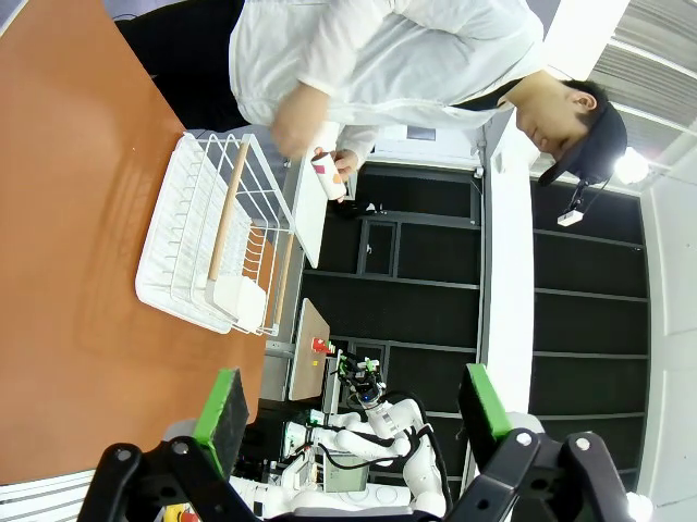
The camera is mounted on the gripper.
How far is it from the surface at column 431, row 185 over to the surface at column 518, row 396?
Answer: about 207.3 cm
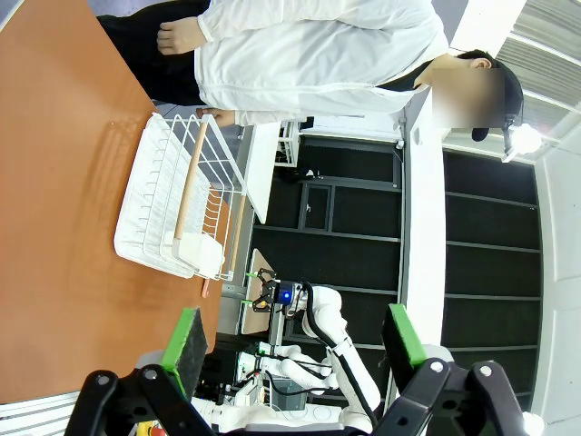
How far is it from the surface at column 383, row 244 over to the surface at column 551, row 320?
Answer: about 211.2 cm
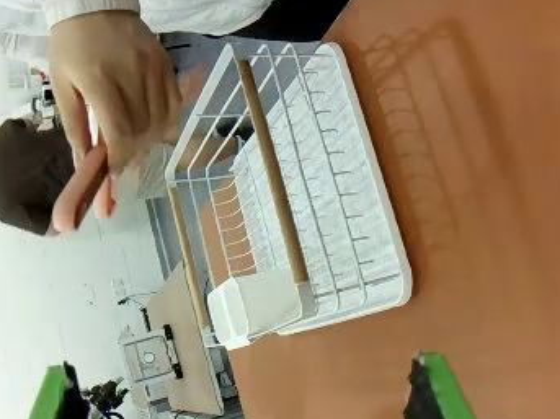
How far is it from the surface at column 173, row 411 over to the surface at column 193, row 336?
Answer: about 81.8 cm
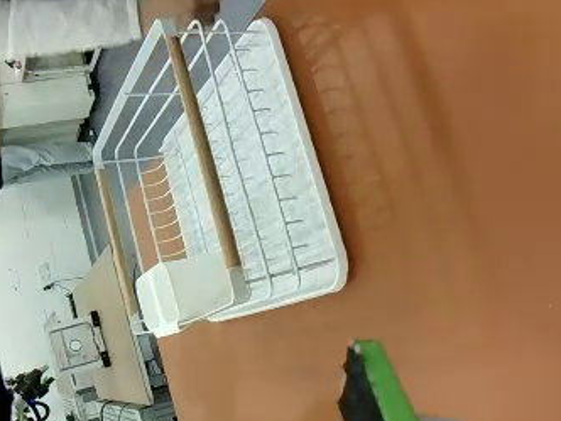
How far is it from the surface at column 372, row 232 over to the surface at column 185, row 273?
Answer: about 22.8 cm
